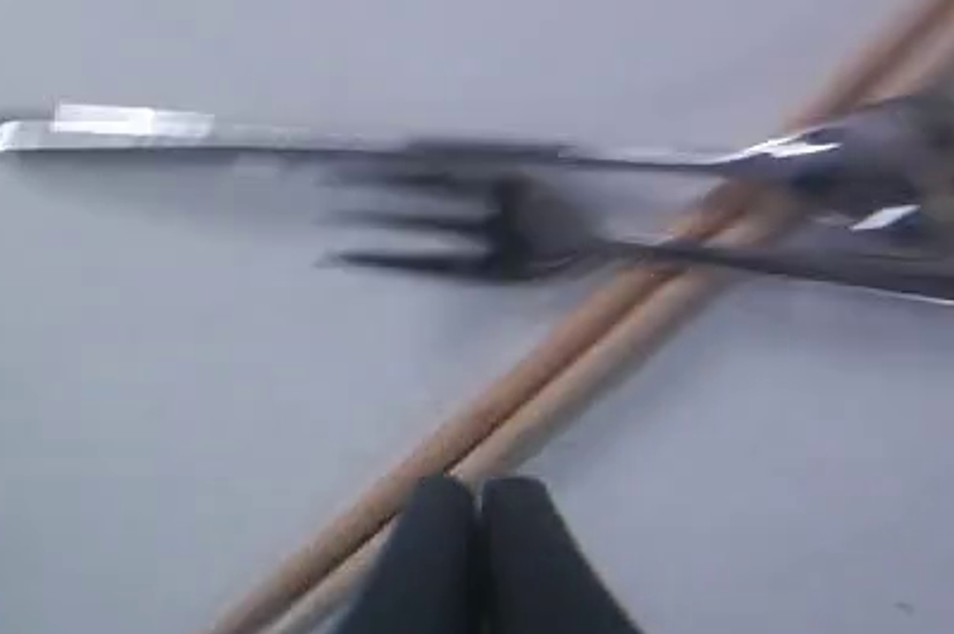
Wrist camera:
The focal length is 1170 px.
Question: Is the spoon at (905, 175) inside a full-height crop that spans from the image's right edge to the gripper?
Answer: yes

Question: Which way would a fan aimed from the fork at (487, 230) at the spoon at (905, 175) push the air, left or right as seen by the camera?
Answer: right

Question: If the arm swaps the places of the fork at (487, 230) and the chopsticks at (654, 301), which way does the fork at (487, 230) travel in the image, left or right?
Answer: right

